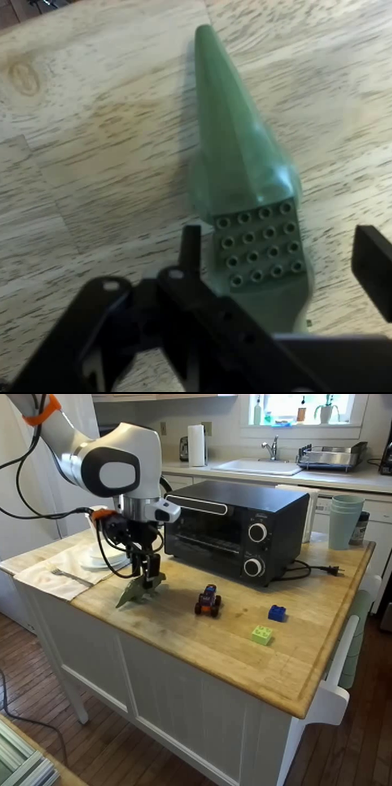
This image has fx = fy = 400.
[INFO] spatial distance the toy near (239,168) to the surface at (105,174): 0.071 metres
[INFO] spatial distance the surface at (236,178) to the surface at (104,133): 0.072 metres
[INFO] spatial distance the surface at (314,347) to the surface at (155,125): 0.126 metres
